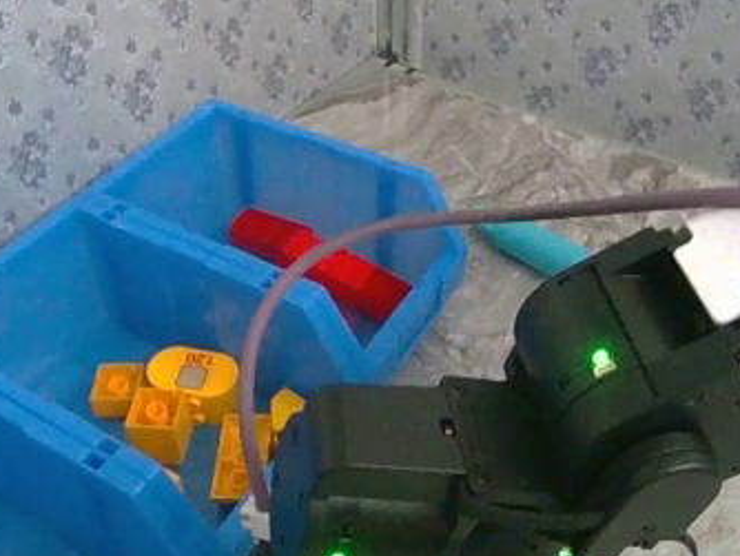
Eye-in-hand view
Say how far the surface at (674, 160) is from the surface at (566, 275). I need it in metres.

Close to 0.585 m.

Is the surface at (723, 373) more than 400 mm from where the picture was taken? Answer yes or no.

No

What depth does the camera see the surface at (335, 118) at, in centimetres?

About 88.9 cm.

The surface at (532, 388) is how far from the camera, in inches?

Maybe 12.2 in.

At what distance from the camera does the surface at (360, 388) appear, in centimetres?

31.2 cm or so.

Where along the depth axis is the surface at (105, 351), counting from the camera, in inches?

Looks like 25.4 in.

